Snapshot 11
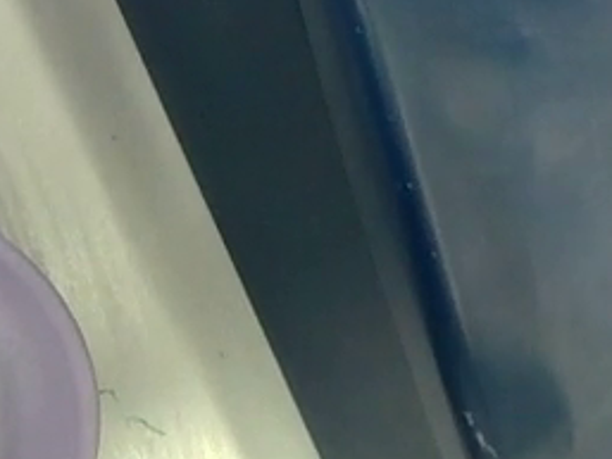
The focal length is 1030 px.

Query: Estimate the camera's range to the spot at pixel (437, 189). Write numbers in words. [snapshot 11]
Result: Five inches.
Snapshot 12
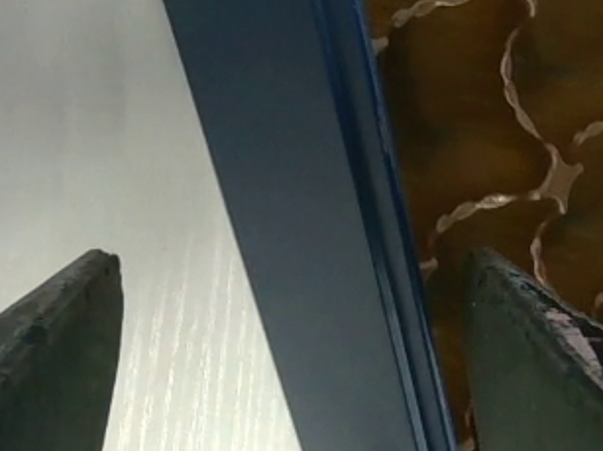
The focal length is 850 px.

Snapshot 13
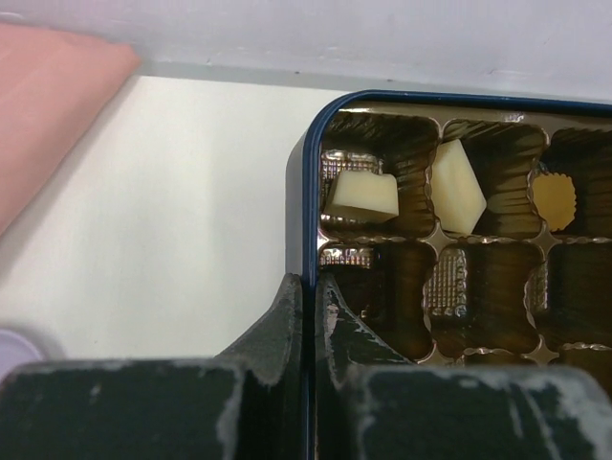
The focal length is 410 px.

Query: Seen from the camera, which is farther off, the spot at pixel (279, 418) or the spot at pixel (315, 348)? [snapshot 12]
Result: The spot at pixel (279, 418).
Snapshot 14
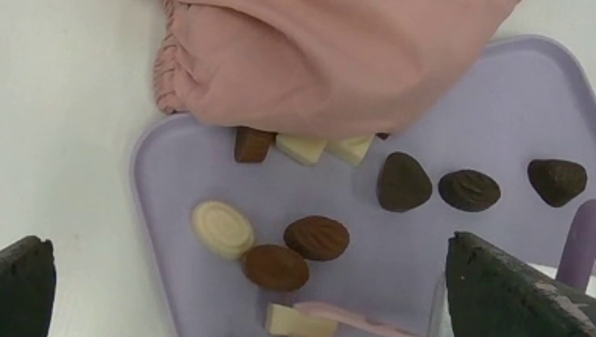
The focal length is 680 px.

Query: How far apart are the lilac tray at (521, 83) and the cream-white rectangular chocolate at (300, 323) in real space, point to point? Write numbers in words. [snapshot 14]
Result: Nine inches.
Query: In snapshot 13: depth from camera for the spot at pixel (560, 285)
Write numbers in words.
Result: Seven inches.
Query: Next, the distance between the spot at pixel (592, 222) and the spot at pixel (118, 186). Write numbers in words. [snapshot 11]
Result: Three inches.
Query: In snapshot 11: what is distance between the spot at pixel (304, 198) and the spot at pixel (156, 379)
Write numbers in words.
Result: Two inches.
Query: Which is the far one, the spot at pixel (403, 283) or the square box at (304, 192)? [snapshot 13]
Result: The spot at pixel (403, 283).
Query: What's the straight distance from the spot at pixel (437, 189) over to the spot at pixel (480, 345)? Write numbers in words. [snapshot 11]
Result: One inch.
